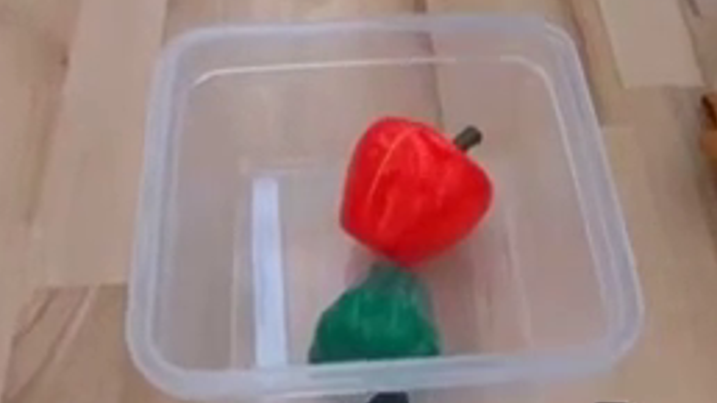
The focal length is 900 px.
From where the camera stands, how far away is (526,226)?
0.40 meters

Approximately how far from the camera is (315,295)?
0.38 meters

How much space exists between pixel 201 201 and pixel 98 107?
0.10 m

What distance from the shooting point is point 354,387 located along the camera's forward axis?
275 millimetres

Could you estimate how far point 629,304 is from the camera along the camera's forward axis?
0.29 metres

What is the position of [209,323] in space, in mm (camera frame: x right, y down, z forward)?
(-60, 50, 369)

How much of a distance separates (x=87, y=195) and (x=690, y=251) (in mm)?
270

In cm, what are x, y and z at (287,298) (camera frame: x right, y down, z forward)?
(-2.9, 4.1, 37.5)

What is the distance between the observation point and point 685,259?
38.5 centimetres

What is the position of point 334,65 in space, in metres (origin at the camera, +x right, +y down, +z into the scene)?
(-0.009, -0.056, 0.385)

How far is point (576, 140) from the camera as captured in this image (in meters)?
0.34

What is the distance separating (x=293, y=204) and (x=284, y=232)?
1.6 cm

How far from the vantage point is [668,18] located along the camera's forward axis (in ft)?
1.60

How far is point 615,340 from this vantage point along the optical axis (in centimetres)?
28.1

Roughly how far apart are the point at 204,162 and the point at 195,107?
0.02m

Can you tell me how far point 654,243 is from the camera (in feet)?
1.29

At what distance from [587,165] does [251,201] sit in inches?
6.06
